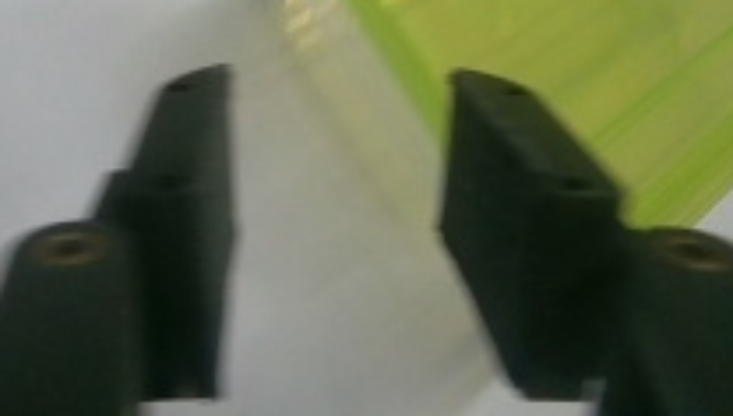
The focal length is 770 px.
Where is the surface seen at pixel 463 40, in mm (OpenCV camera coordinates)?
(25, -45, 205)

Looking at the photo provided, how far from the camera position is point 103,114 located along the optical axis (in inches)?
6.36

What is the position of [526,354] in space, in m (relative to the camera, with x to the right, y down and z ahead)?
(0.017, 0.015, 0.085)

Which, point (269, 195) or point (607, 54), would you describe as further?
point (607, 54)

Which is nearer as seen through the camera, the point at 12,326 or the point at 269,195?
the point at 12,326

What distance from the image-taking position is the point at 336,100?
189 millimetres

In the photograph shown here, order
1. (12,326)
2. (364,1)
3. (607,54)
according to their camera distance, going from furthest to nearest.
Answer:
(607,54) → (364,1) → (12,326)

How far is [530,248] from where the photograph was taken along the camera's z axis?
8.2cm

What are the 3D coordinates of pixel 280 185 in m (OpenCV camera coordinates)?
(-0.020, -0.005, 0.177)

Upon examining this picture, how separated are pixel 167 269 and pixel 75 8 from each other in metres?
0.109

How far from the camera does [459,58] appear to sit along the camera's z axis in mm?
203

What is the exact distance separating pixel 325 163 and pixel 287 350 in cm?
4.5

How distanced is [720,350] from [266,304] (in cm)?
11.6

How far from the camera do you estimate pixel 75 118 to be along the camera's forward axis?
6.24 inches

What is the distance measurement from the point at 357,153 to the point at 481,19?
55 millimetres

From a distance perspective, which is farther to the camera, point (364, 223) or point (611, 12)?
point (611, 12)

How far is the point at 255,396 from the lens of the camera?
0.164 m

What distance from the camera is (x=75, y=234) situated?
2.92 inches

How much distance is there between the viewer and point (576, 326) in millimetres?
84

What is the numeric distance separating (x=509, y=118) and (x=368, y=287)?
0.312 ft

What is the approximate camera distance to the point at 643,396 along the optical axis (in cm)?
6.9

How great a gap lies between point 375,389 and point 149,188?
0.111m

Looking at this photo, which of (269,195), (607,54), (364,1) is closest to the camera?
(364,1)
